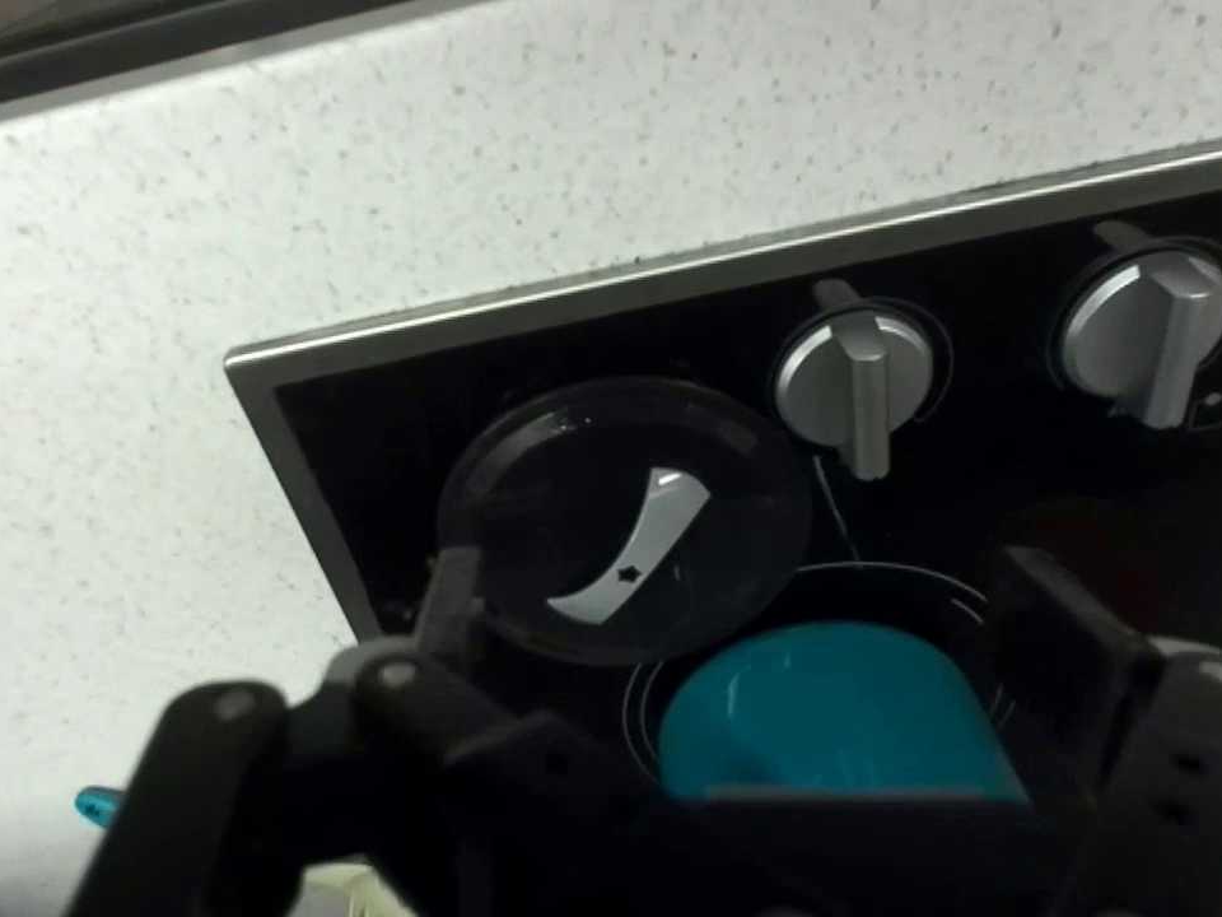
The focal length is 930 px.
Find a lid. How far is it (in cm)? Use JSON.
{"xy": [598, 502], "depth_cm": 27.3}
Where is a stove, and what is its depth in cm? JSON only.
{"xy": [993, 473], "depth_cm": 27.5}
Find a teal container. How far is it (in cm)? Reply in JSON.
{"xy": [840, 713], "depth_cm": 27.6}
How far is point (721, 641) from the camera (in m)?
0.316
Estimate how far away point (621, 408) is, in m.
0.254
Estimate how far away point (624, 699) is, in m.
0.333
